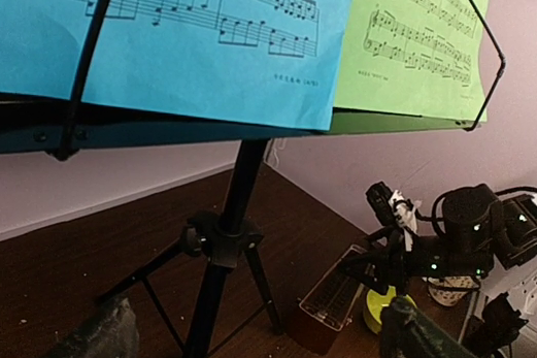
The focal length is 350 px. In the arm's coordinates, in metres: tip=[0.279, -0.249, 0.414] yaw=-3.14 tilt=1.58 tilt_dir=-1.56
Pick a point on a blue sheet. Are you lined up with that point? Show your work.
Blue sheet: pixel (229, 11)
Spot straight below the gripper: below the image
Error right in the image ≈ -0.033 m
Error up in the image ≈ 0.083 m
Image right, in the arm's axes = (cos(yaw), sin(yaw)) = (cos(-3.14), sin(-3.14)) = (-1.000, -0.002)
Image up, in the arm's axes = (-sin(yaw), cos(yaw)) = (0.002, -1.000)
Move = error right · image right + error up · image up = -0.033 · (-1.000, -0.002) + 0.083 · (0.002, -1.000) = (0.033, -0.083) m
Goal = tip + move = (0.279, -0.249) + (0.033, -0.083) = (0.312, -0.332) m
Length of the move = √(0.033² + (-0.083)²) = 0.089 m
Lined up (within 0.02 m)? 0.089 ≥ 0.02, so no
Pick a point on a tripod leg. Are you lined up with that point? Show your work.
Tripod leg: pixel (259, 269)
Spot straight below the gripper: below the image
Error right in the image ≈ 0.047 m
Error up in the image ≈ 0.204 m
Image right, in the arm's axes = (cos(yaw), sin(yaw)) = (cos(-3.14), sin(-3.14)) = (-1.000, -0.002)
Image up, in the arm's axes = (-sin(yaw), cos(yaw)) = (0.002, -1.000)
Move = error right · image right + error up · image up = 0.047 · (-1.000, -0.002) + 0.204 · (0.002, -1.000) = (-0.047, -0.204) m
Goal = tip + move = (0.279, -0.249) + (-0.047, -0.204) = (0.232, -0.453) m
Length of the move = √((-0.047)² + (-0.204)²) = 0.209 m
Lined up (within 0.02 m)? 0.209 ≥ 0.02, so no
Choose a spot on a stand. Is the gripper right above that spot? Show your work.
Stand: pixel (220, 236)
Spot straight below the gripper: below the image
Error right in the image ≈ -0.006 m
Error up in the image ≈ 0.159 m
Image right, in the arm's axes = (cos(yaw), sin(yaw)) = (cos(-3.14), sin(-3.14)) = (-1.000, -0.002)
Image up, in the arm's axes = (-sin(yaw), cos(yaw)) = (0.002, -1.000)
Move = error right · image right + error up · image up = -0.006 · (-1.000, -0.002) + 0.159 · (0.002, -1.000) = (0.006, -0.159) m
Goal = tip + move = (0.279, -0.249) + (0.006, -0.159) = (0.285, -0.408) m
Length of the move = √(0.006² + (-0.159)²) = 0.159 m
Lined up (within 0.02 m)? 0.159 ≥ 0.02, so no
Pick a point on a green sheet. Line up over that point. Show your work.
Green sheet: pixel (414, 29)
Spot straight below the gripper: below the image
Error right in the image ≈ 0.088 m
Error up in the image ≈ 0.169 m
Image right, in the arm's axes = (cos(yaw), sin(yaw)) = (cos(-3.14), sin(-3.14)) = (-1.000, -0.002)
Image up, in the arm's axes = (-sin(yaw), cos(yaw)) = (0.002, -1.000)
Move = error right · image right + error up · image up = 0.088 · (-1.000, -0.002) + 0.169 · (0.002, -1.000) = (-0.088, -0.169) m
Goal = tip + move = (0.279, -0.249) + (-0.088, -0.169) = (0.191, -0.418) m
Length of the move = √((-0.088)² + (-0.169)²) = 0.191 m
Lined up to begin with (within 0.02 m)? 0.191 ≥ 0.02, so no
